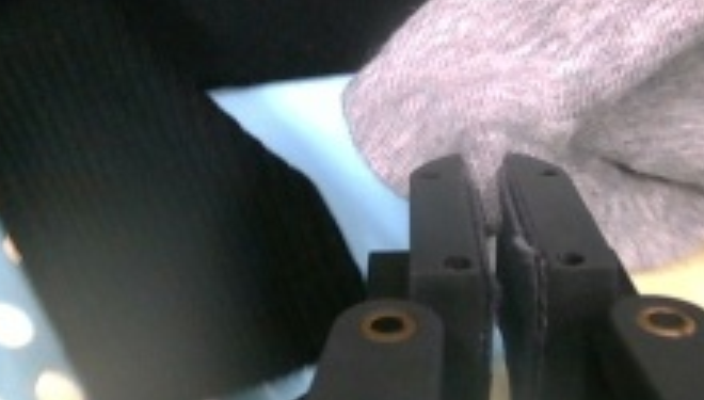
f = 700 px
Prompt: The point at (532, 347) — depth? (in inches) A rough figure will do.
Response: approximately 3 in

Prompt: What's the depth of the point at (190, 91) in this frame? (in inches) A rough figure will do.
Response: approximately 6 in

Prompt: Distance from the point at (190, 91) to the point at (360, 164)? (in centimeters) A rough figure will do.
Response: approximately 4 cm

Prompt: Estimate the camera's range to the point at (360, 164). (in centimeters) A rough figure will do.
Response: approximately 16 cm

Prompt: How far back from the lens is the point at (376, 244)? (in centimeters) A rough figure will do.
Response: approximately 16 cm

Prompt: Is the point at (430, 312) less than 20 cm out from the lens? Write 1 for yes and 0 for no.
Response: 1

